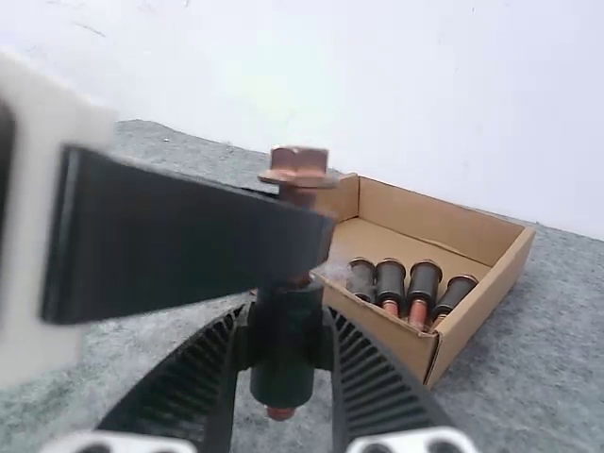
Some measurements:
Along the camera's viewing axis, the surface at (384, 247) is 326 mm out.
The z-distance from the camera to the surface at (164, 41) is 571 mm.
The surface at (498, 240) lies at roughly 298 mm from the camera.
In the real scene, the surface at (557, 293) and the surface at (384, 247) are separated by 118 mm, point to point.
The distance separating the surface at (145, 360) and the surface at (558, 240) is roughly 329 mm.
